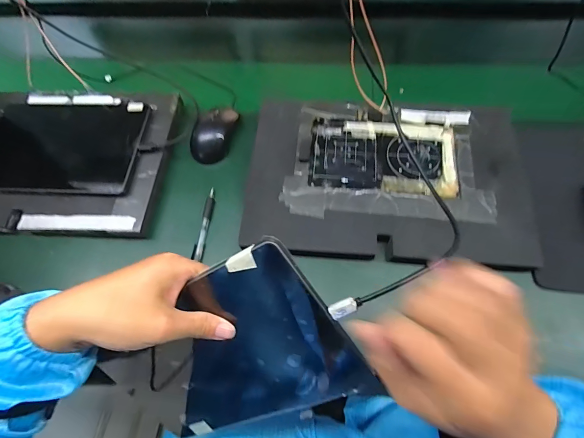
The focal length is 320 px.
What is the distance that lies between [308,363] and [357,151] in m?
0.30

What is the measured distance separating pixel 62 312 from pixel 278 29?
76.8cm

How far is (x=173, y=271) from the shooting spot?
26.1 cm

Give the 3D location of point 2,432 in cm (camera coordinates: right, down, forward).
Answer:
(-22.1, 16.3, 24.1)

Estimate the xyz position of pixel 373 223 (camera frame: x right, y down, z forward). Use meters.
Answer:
(0.109, 0.006, 0.426)

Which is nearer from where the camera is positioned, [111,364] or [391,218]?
[391,218]

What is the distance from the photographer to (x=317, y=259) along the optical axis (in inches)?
17.25

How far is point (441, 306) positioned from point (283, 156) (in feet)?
1.10

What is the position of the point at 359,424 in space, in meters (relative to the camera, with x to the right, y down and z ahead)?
(0.108, 0.328, 0.506)

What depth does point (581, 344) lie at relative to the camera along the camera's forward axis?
38.0 centimetres

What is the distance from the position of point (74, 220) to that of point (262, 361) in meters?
0.33

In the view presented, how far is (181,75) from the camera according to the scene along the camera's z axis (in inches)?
25.13

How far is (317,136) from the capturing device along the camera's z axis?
49.1 cm

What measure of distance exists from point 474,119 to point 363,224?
24.8cm

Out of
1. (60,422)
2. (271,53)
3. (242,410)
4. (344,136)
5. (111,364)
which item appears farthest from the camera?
(271,53)

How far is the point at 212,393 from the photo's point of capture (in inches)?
16.57

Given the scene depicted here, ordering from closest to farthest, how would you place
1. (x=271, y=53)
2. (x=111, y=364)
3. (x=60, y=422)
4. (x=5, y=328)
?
1. (x=5, y=328)
2. (x=60, y=422)
3. (x=111, y=364)
4. (x=271, y=53)

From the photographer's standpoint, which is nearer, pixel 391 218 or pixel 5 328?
pixel 5 328

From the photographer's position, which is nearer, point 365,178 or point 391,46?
point 365,178

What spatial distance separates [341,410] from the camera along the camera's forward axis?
0.54 m

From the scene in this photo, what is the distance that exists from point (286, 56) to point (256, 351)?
0.69 m

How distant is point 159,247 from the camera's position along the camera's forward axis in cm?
46.8

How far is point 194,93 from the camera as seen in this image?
0.63m
